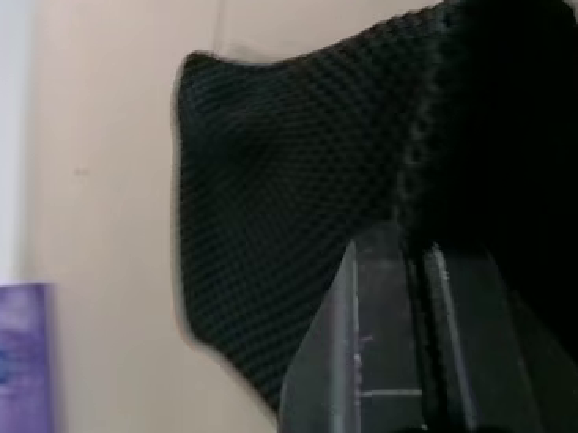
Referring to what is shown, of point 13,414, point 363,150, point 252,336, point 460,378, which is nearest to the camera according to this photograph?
point 460,378

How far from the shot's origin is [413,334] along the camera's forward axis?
0.066 m

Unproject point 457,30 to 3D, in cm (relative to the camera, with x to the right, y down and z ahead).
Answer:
(2.3, -2.5, 8.2)

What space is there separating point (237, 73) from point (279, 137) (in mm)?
40

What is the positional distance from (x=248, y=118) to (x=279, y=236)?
0.037 meters

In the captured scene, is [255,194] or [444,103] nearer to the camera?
[444,103]

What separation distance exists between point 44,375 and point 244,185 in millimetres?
373

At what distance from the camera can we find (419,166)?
7.9 centimetres

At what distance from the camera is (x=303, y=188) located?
13.7cm

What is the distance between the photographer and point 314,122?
13.5 cm

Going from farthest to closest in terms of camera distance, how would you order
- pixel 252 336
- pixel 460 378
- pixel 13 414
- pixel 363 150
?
pixel 13 414, pixel 252 336, pixel 363 150, pixel 460 378

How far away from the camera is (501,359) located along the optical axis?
6.2cm

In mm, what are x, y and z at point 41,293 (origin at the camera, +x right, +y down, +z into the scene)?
(-186, 58, 489)

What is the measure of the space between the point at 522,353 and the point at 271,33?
0.146 meters

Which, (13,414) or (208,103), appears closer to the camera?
(208,103)

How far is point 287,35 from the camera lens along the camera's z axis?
0.179m

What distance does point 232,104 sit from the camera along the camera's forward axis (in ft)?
0.575

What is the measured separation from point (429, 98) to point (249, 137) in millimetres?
87

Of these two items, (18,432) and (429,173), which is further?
(18,432)

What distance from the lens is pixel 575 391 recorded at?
62mm

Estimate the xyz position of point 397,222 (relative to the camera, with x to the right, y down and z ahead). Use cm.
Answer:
(1.5, 0.1, 8.2)

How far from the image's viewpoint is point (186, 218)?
0.667ft
